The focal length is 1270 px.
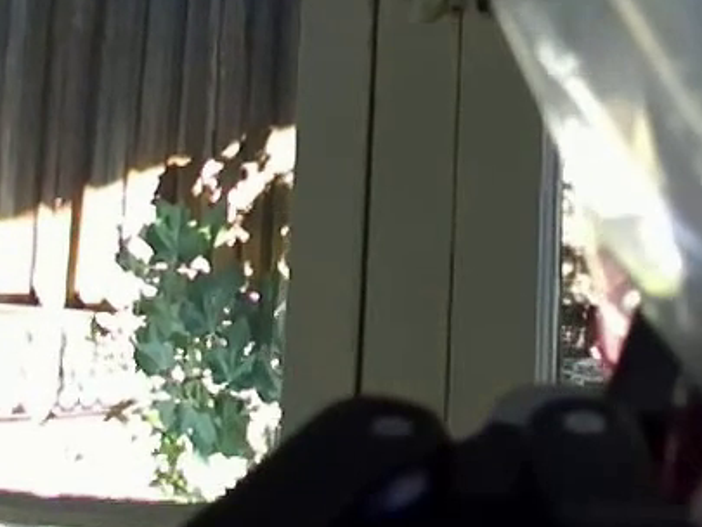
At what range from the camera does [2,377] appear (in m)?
0.80

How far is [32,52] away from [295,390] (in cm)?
28.7

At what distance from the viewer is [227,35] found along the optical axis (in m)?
0.77

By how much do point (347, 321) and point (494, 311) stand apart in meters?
0.08

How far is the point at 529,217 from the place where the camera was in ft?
2.19

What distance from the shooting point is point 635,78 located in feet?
0.45

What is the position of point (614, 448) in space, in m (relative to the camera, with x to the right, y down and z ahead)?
(0.026, 0.018, 0.123)

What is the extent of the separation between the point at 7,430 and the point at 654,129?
71.7 centimetres

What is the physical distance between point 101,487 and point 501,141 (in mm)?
321

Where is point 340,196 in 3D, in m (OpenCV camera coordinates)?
(-0.005, -0.037, 0.706)

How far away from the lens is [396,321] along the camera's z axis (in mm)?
690

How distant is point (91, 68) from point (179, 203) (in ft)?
0.35

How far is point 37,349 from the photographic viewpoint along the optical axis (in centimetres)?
79.6

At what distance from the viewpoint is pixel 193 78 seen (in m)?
0.77

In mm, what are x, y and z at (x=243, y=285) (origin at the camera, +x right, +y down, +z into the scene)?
(-62, 13, 751)

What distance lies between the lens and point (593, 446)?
123mm

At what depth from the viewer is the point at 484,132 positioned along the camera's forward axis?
0.68m
